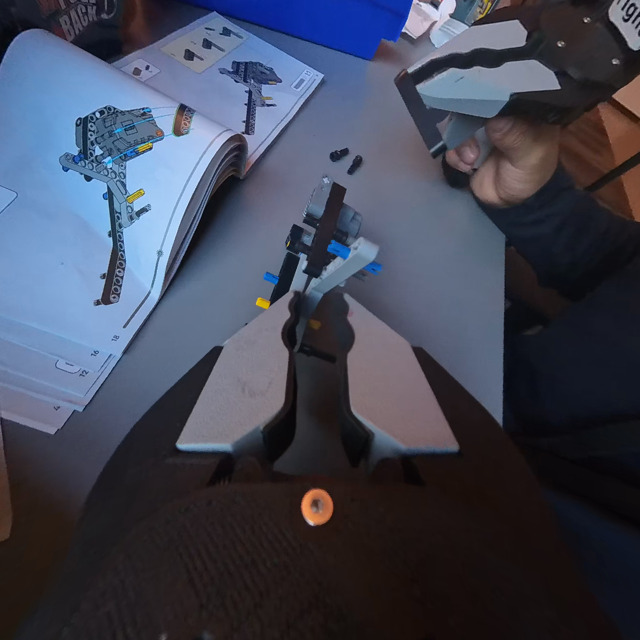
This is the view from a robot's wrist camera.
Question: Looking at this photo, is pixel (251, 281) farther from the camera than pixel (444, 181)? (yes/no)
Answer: No

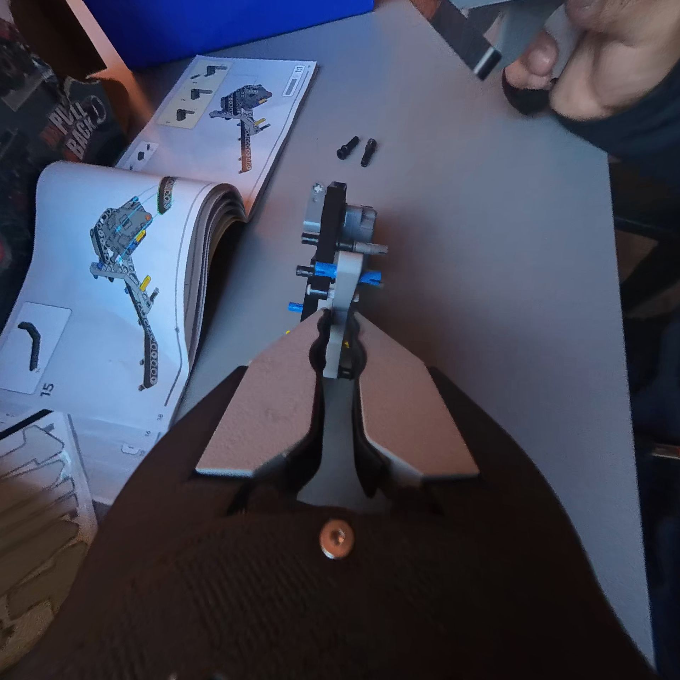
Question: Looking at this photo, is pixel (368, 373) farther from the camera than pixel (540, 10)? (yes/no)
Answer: No

